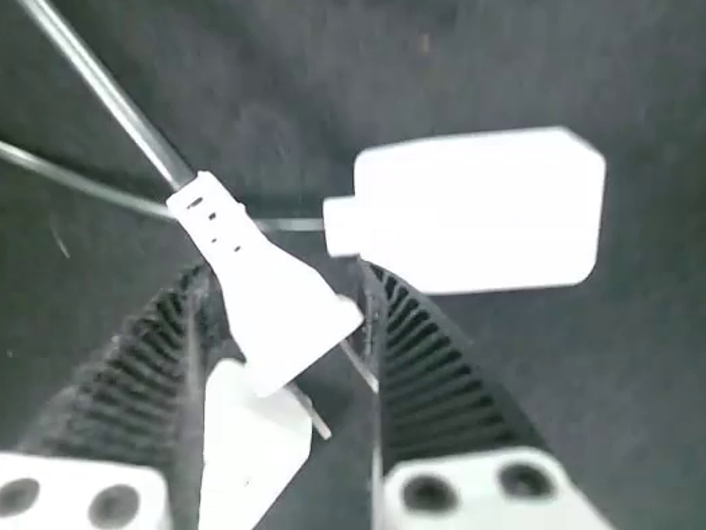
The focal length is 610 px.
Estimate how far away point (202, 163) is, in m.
0.145
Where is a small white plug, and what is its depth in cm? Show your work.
Position in the image: (289, 318)
Edges: (182, 190), (315, 360)
Size in pixels = sqrt((315 - 182)^2 + (360 - 190)^2) = 216 px
Real size ≈ 4.3 cm
Depth = focal length * real size / size in pixels = 610 * 4.3 / 216 = 12.1 cm
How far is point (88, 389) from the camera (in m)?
0.090
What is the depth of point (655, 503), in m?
0.178
